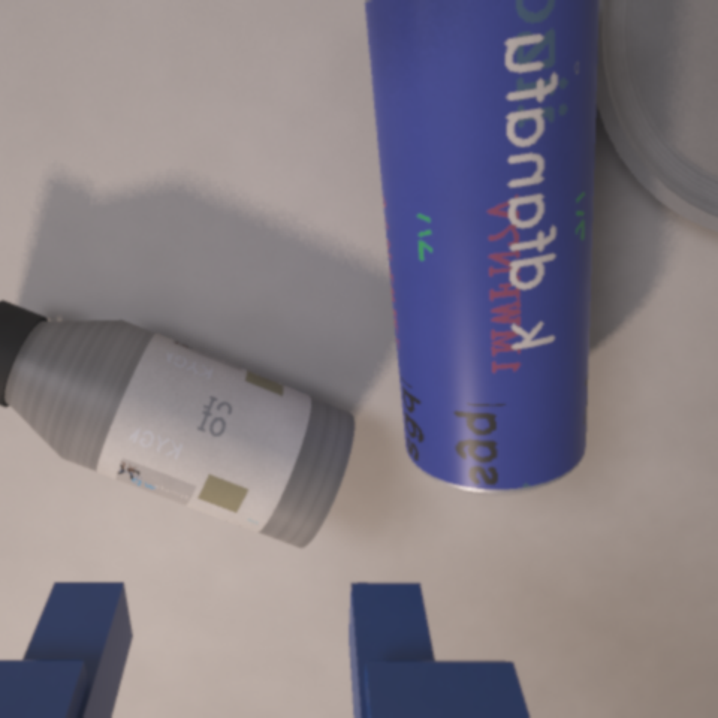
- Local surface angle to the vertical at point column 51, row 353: 37 deg
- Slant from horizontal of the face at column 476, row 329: 16 deg
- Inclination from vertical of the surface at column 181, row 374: 24 deg
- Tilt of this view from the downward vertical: 24 deg
